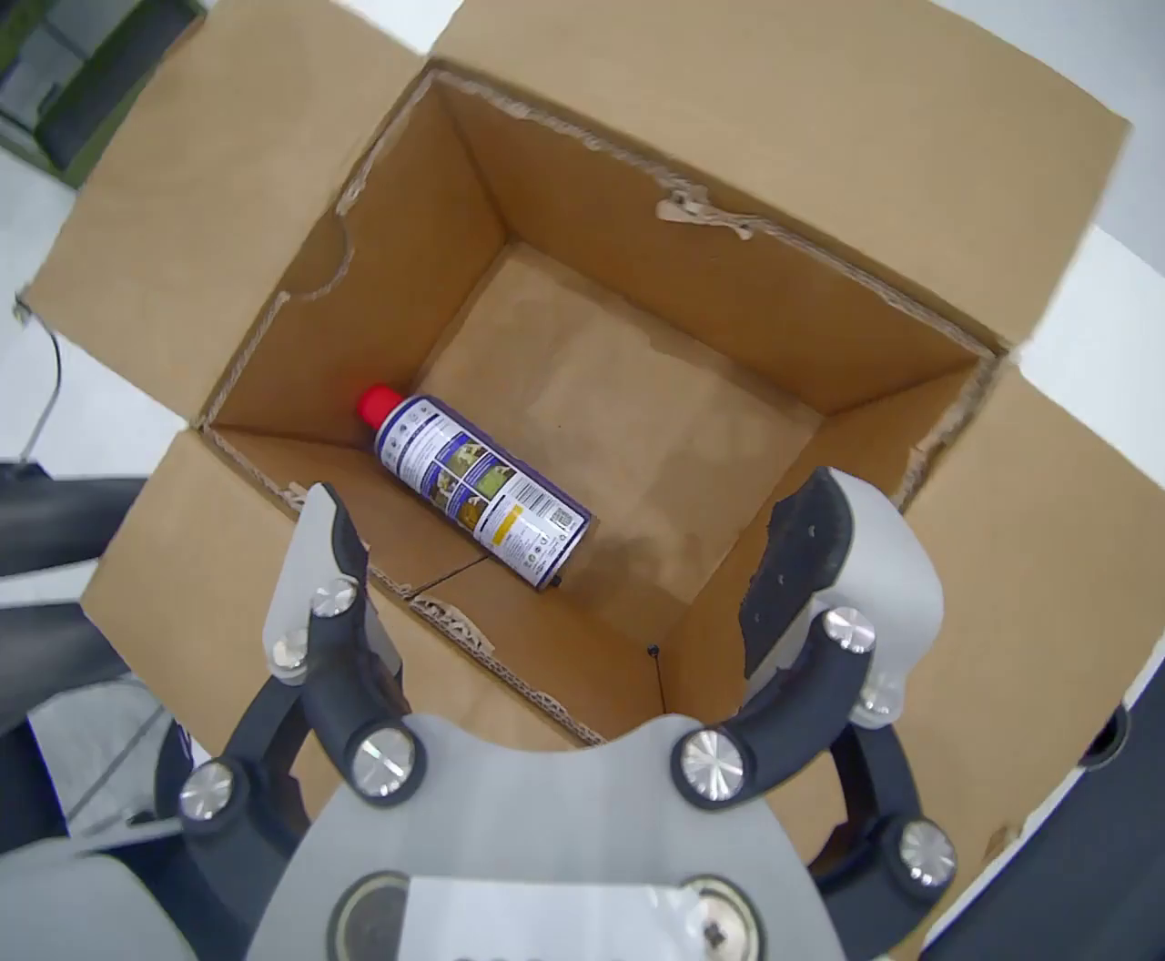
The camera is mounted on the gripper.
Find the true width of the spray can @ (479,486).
6.0cm

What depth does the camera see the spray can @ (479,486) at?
28.9cm

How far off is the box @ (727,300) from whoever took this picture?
25.3cm

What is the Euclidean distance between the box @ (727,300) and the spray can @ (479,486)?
19.4cm

